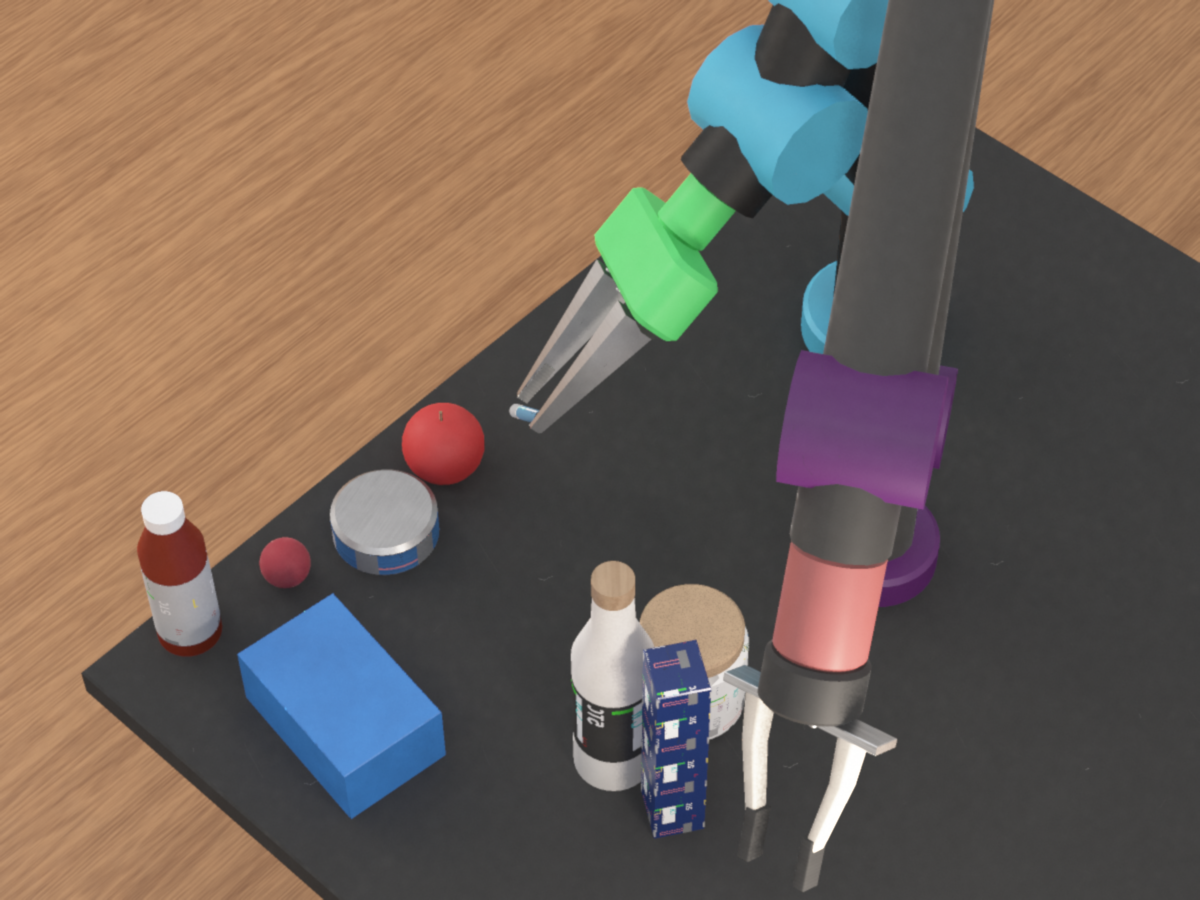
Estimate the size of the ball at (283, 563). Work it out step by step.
Actual size ≈ 3.9 cm
Endpoints: (260, 563), (310, 563)
Apparent size = 310 − 260 = 50 px
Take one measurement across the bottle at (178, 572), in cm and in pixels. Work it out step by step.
Actual size ≈ 5.0 cm
Endpoints: (144, 581), (209, 566)
Apparent size = √((209 − 144)² + (581 − 566)²) = 67 px
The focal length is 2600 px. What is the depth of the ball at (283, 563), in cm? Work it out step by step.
Distance from the camera = focal length × actual size ÷ apparent size = 2600 × 3.9 ÷ 50 = 202.8 cm
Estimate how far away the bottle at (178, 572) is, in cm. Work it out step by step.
Distance from the camera = focal length × actual size ÷ apparent size = 2600 × 5.0 ÷ 67 = 194.0 cm
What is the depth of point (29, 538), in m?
2.900
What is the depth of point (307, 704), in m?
1.918
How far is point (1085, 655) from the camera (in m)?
2.014
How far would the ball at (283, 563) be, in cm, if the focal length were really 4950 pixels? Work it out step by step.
Distance from the camera = focal length × actual size ÷ apparent size = 4950 × 3.9 ÷ 50 = 386.1 cm
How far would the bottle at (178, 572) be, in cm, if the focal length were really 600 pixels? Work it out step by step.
Distance from the camera = focal length × actual size ÷ apparent size = 600 × 5.0 ÷ 67 = 44.8 cm
